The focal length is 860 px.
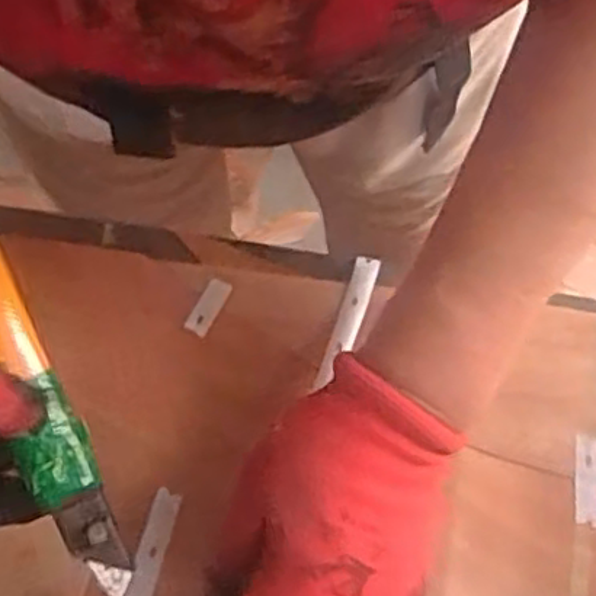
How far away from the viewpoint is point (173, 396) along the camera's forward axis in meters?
0.452

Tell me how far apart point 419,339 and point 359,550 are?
3.48 inches

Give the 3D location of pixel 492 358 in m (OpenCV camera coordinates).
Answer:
(0.081, 0.026, 0.356)

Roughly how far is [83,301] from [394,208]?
11.89 inches

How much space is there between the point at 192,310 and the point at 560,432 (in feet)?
0.675

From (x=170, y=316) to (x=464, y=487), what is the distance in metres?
0.183

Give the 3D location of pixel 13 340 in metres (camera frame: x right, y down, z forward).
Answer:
(-0.119, 0.019, 0.368)

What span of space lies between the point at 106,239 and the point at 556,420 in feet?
0.884

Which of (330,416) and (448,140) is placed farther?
(448,140)

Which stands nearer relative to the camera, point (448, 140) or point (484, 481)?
point (484, 481)

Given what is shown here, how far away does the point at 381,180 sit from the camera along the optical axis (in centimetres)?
62.2

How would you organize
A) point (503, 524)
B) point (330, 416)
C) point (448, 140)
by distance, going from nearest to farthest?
point (330, 416) → point (503, 524) → point (448, 140)

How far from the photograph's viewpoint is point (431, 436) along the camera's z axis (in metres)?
0.352

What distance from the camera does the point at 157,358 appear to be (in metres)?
0.463

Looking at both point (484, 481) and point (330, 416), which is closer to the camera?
point (330, 416)

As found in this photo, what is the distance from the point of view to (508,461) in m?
0.422

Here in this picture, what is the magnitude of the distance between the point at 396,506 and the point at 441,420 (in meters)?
0.040

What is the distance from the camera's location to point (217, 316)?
47.3cm

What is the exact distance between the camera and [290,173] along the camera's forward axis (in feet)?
4.707

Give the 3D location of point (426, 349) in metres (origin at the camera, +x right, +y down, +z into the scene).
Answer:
(0.052, 0.021, 0.347)

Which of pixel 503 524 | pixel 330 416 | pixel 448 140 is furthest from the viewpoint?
pixel 448 140

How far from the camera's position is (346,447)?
34.2 centimetres

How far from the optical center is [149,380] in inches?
17.97
